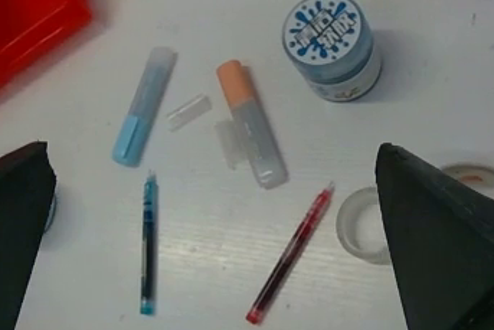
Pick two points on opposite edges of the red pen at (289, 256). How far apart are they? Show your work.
Real size ≈ 12.2 cm
Endpoints: (252, 321), (333, 182)
Size in pixels = sqrt((333 - 252)^2 + (321 - 182)^2) = 161 px
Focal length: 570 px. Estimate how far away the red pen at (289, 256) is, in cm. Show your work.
Distance from the camera = focal length * real size / size in pixels = 570 * 12.2 / 161 = 43.2 cm
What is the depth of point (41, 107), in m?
0.60
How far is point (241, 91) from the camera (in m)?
0.49
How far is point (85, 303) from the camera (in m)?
0.49
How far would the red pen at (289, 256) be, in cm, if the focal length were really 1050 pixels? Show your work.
Distance from the camera = focal length * real size / size in pixels = 1050 * 12.2 / 161 = 79.6 cm
